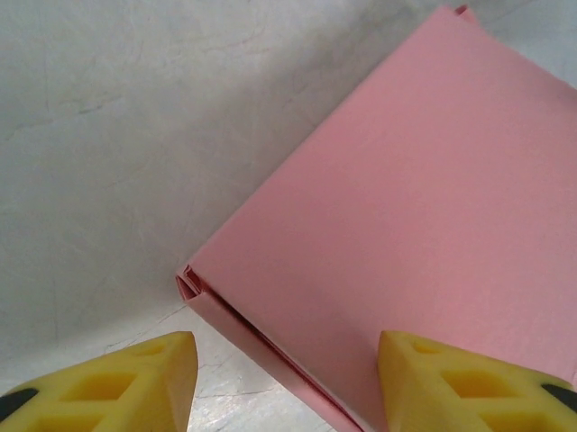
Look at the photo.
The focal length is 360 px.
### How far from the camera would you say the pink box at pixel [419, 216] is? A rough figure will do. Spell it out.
One hundred eleven millimetres.

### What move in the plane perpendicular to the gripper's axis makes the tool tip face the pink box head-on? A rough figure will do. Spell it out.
Right by forty-two millimetres, up by twenty-four millimetres.

